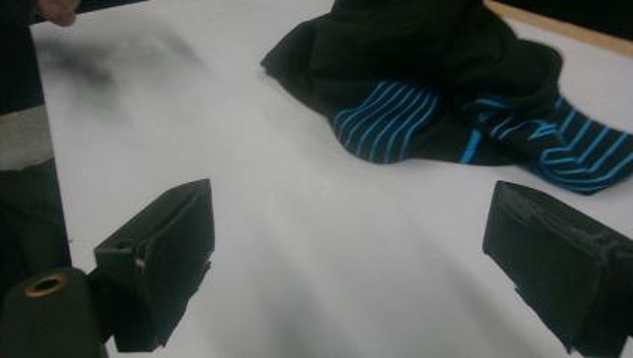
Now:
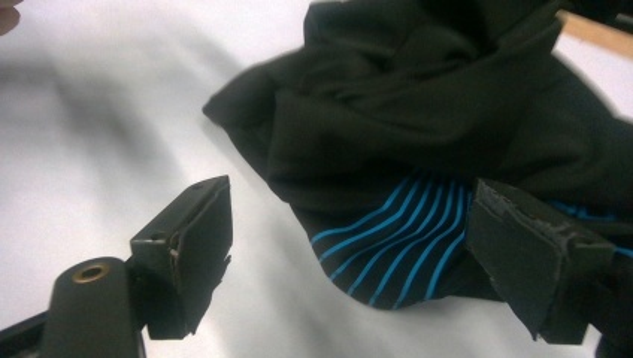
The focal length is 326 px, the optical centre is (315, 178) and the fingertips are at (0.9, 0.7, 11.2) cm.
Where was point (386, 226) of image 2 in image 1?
[378, 101]
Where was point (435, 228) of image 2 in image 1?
[410, 106]
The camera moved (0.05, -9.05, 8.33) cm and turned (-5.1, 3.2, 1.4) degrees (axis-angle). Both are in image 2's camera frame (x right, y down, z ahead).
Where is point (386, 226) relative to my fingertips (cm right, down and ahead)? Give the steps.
In image 1: (378, 101)
Lens distortion: small
With the camera's turn undone = (378, 101) rotated by (5.1, -3.2, -1.4) degrees = (358, 69)
Disparity in y = 69 - 226 = -157 px
Pixels from centre = 69 - 178 = -109 px
Depth = (focal length * move down - pixels from centre * move ahead) / disparity = (326 * (-9.05) - (-109) * 8.33) / (-157) = (-2950.3 - (-907.97)) / (-157) = -2042.33 / (-157) = 13.0 cm
Right of the camera = (x - centre x) * depth / focal length = (386 - 315) * 13.0 / 326 = 2.8 cm
Down from the camera = (y - centre y) * depth / focal length = (226 - 178) * 13.0 / 326 = 1.9 cm
From the fingertips = (right, down, depth) - fingertips = (2.8, 1.9, 13.0) - (0.9, 0.7, 11.2) = (1.9, 1.2, 1.8) cm
Between the fingers? maybe
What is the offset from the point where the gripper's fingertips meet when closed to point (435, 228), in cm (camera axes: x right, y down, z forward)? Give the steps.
In image 1: (410, 106)
Lens distortion: small
With the camera's turn undone = (410, 106) rotated by (5.1, -3.2, -1.4) degrees = (390, 74)
Disparity in y = 74 - 228 = -154 px
Pixels from centre = 74 - 178 = -104 px
Depth = (focal length * move down - pixels from centre * move ahead) / disparity = (326 * (-9.05) - (-104) * 8.33) / (-154) = (-2950.3 - (-866.32)) / (-154) = -2083.98 / (-154) = 13.5 cm
Right of the camera = (x - centre x) * depth / focal length = (435 - 315) * 13.5 / 326 = 5.0 cm
Down from the camera = (y - centre y) * depth / focal length = (228 - 178) * 13.5 / 326 = 2.1 cm
From the fingertips = (right, down, depth) - fingertips = (5.0, 2.1, 13.5) - (0.9, 0.7, 11.2) = (4.1, 1.4, 2.3) cm
Between the fingers? no
